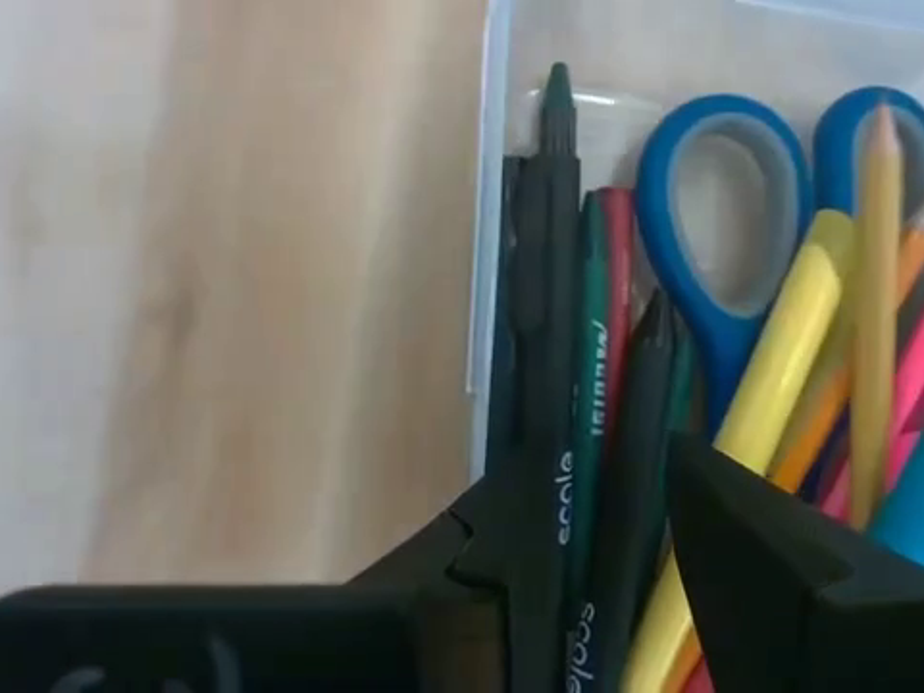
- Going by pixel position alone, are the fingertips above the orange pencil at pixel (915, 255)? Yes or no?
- no
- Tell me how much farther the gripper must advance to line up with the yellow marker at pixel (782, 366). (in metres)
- approx. 0.020 metres
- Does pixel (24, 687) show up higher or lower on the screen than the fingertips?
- lower
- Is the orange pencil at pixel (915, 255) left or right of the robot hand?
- right
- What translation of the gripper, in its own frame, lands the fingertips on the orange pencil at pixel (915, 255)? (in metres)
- 0.067 metres right, then 0.028 metres up, then 0.036 metres forward
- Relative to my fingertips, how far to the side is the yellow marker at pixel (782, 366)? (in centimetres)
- 3.5 centimetres right
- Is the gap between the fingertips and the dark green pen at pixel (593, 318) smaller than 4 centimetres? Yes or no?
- yes
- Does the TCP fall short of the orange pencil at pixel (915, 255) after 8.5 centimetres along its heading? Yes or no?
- no
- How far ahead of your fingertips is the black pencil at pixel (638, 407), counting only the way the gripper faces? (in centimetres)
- approx. 1.6 centimetres
